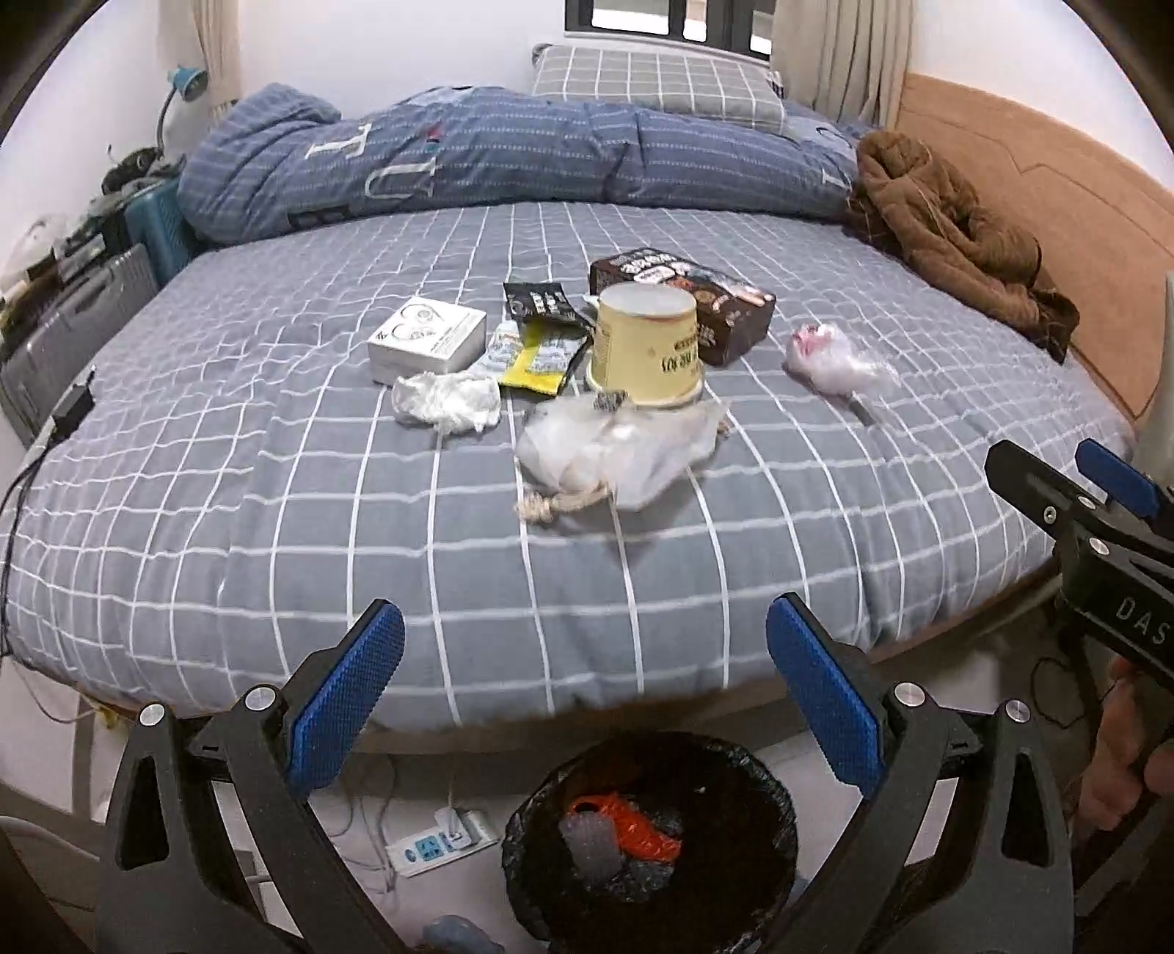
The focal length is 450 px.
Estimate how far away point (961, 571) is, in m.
0.247
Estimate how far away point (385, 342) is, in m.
0.296
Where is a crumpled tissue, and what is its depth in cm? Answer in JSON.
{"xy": [447, 401], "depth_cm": 28.2}
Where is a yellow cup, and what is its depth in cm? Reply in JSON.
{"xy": [644, 346], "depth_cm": 27.5}
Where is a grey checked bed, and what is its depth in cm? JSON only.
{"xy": [367, 557], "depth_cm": 21.6}
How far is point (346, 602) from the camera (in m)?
0.202
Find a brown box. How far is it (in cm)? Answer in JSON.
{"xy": [733, 321], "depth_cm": 32.2}
